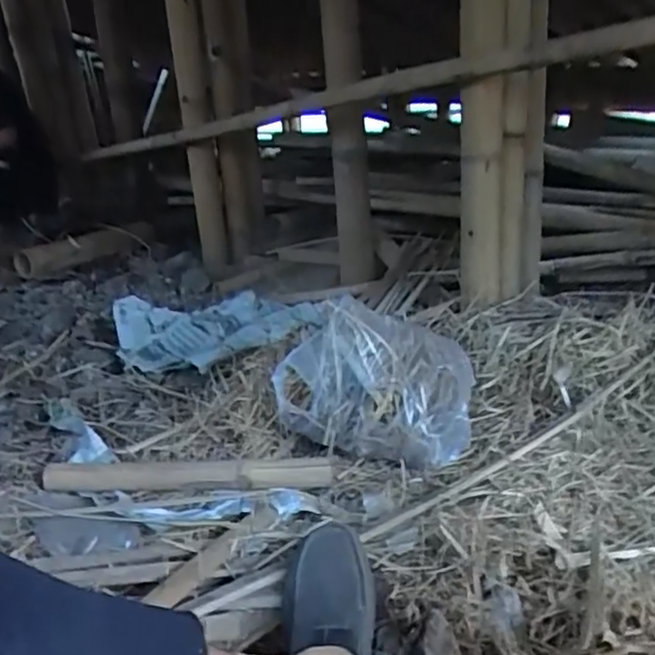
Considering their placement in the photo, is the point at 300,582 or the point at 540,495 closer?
the point at 300,582

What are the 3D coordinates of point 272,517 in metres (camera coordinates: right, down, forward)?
(-0.075, 0.260, 0.884)

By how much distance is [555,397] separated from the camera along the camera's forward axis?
3.549 ft

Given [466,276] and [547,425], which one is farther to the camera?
[466,276]

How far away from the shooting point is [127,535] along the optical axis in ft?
2.95

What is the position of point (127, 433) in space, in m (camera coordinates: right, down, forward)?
(-0.355, 0.188, 1.141)

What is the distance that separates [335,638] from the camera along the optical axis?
638 millimetres

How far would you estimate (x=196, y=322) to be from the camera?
1489 mm

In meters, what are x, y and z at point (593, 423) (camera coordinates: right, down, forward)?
(0.425, 0.154, 1.033)

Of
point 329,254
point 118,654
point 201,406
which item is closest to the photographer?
point 118,654

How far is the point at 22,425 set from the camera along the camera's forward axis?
1194 millimetres

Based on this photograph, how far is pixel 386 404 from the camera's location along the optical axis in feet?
3.11

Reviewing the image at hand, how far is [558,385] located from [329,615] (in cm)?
61.9

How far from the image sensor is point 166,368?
1.37m

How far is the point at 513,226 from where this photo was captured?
135.3 cm

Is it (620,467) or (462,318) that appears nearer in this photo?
(620,467)

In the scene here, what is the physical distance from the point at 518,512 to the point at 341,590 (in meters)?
0.28

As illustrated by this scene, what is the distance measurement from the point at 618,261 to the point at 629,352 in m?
0.63

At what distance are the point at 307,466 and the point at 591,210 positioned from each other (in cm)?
112.3

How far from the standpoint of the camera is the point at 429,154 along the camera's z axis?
2.34 m

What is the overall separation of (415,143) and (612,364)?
150.4 cm

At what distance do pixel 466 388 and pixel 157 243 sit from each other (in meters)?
1.58

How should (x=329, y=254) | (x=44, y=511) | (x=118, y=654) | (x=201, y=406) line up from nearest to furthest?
(x=118, y=654) < (x=44, y=511) < (x=201, y=406) < (x=329, y=254)
